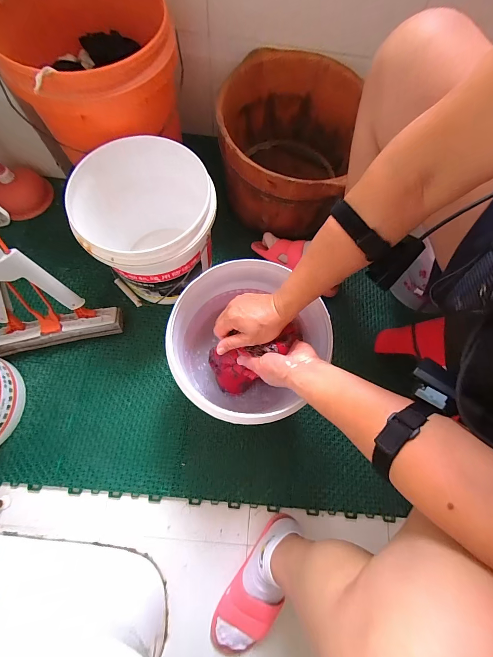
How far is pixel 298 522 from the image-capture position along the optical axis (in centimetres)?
59.7

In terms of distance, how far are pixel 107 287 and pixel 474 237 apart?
2.448ft

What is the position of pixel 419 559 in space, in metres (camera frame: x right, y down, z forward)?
(0.143, 0.191, 0.241)

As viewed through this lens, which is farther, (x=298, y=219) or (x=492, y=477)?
(x=298, y=219)

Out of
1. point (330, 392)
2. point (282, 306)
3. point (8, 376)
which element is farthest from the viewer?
point (8, 376)

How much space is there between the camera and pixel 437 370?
0.995ft

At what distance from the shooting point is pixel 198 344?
1.997 ft

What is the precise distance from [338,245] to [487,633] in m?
0.336

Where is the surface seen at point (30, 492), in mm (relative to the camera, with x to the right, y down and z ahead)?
(-446, 340, 602)

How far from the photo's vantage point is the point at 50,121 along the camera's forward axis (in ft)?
1.708

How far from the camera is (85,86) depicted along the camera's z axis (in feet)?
1.524

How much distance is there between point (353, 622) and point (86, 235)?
31.58 inches

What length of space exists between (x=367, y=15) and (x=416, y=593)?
51.31 inches

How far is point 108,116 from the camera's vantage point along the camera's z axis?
511 mm

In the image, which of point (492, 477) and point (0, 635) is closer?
point (492, 477)

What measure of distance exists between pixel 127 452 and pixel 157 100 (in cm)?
70.6

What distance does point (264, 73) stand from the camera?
0.658 meters

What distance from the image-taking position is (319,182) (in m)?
0.570

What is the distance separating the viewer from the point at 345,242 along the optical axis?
1.101 feet

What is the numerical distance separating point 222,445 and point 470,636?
0.501 meters

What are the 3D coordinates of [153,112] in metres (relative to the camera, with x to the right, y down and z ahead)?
(-0.176, -0.409, 0.550)

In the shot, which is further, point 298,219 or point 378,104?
point 298,219

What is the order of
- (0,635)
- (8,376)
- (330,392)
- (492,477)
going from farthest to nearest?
(8,376) → (0,635) → (330,392) → (492,477)
